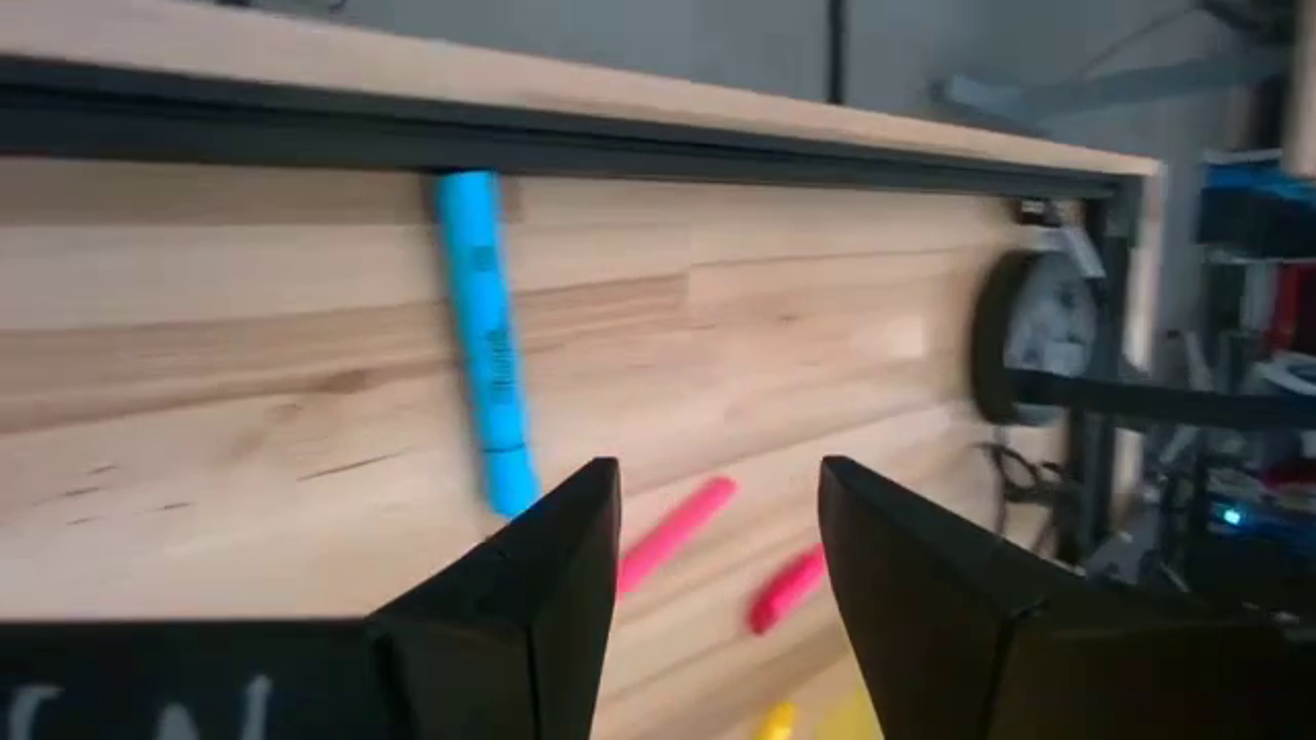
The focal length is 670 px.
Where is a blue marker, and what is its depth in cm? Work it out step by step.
Location: (484, 338)
Edge pixels: (459, 347), (516, 340)
Apparent size = √((516 − 459)² + (347 − 340)²) = 57 px
Real size ≈ 1.9 cm
Distance from the camera = focal length × real size / apparent size = 670 × 1.9 / 57 = 22.3 cm
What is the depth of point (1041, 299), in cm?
44.7
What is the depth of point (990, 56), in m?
1.977
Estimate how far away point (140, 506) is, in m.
0.180
